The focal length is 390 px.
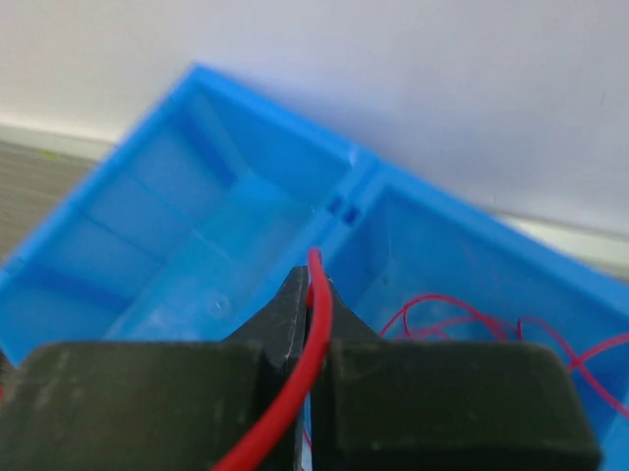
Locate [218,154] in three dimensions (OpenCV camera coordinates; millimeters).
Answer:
(-78, -65, 310)

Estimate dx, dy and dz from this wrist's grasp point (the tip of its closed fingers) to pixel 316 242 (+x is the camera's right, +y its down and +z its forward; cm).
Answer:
(0.3, -1.4, 4.6)

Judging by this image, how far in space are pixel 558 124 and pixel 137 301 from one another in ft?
1.06

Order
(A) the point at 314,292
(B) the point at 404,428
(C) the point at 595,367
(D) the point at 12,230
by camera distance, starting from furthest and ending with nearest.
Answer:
(D) the point at 12,230
(C) the point at 595,367
(A) the point at 314,292
(B) the point at 404,428

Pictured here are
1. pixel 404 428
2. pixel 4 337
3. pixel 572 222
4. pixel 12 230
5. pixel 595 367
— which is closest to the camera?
pixel 404 428

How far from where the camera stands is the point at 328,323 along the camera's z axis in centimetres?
9.1

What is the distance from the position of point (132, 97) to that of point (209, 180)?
9.8cm

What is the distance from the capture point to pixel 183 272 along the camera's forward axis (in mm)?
322

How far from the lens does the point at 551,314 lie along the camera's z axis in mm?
197

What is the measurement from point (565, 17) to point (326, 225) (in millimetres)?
136

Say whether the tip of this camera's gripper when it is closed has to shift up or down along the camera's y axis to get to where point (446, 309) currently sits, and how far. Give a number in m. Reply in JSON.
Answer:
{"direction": "down", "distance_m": 0.035}

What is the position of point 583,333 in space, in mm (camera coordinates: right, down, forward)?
(133, 49, 189)

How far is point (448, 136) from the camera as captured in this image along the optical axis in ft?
0.81

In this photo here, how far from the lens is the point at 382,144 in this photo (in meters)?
0.28

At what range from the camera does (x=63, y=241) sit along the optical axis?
239 millimetres

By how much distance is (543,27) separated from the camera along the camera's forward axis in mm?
164

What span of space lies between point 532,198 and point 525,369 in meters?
0.29

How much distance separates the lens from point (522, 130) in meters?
0.22

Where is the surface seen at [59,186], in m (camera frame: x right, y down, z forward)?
(-0.263, -0.049, 0.391)

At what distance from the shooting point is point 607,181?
0.784 feet

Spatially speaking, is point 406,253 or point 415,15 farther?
point 406,253

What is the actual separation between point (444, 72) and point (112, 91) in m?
0.27

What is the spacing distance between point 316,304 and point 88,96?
34.5 cm

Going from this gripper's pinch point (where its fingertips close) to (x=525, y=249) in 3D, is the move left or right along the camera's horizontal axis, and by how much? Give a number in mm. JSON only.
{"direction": "right", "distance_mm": 98}

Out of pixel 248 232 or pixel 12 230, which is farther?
pixel 12 230

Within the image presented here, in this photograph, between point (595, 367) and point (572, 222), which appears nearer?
point (595, 367)

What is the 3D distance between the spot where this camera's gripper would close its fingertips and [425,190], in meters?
0.08
